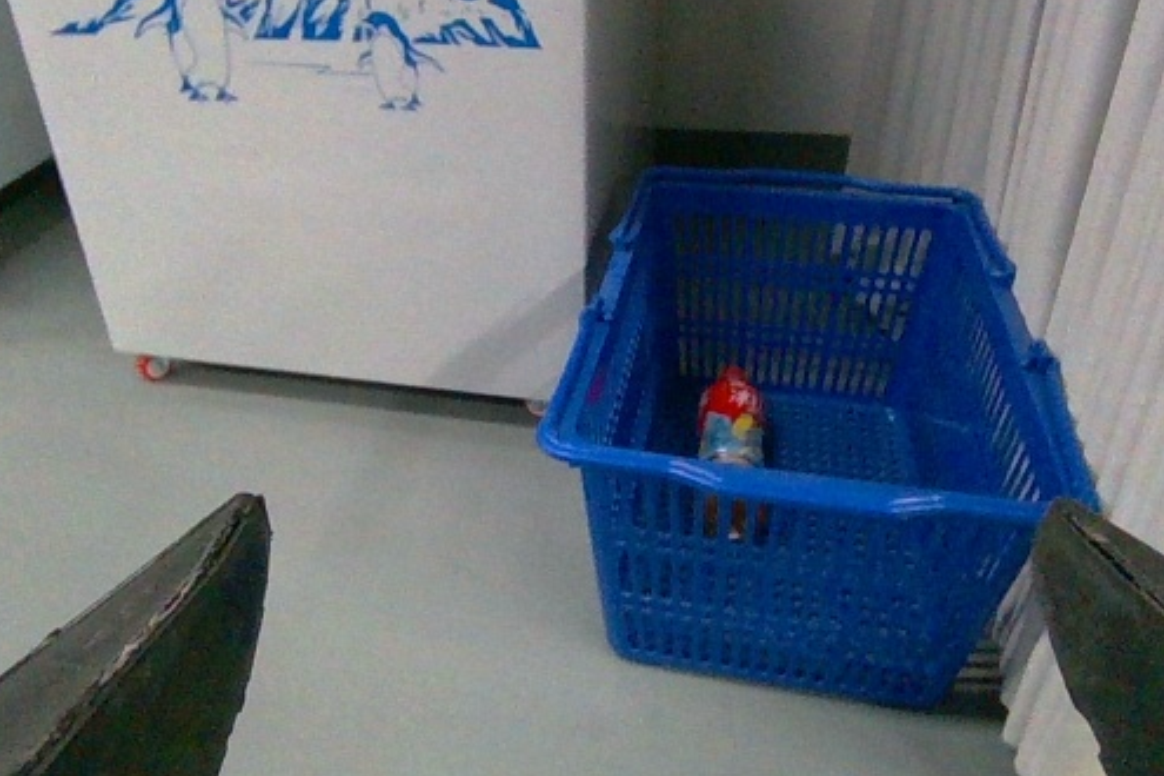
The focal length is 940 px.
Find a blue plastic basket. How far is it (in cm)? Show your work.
Pixel: (803, 556)
Opposite edges: (552, 401), (1086, 468)
Span in the image = sqrt((1086 - 552)**2 + (468 - 401)**2) = 538 px
Real span ~ 32.4 cm
Distance = focal length * real span / span in the image = 940 * 32.4 / 538 = 56.6 cm
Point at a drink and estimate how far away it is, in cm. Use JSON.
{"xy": [730, 417], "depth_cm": 86.9}
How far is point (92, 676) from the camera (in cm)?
7.3
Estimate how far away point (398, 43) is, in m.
0.77
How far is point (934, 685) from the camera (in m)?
0.67
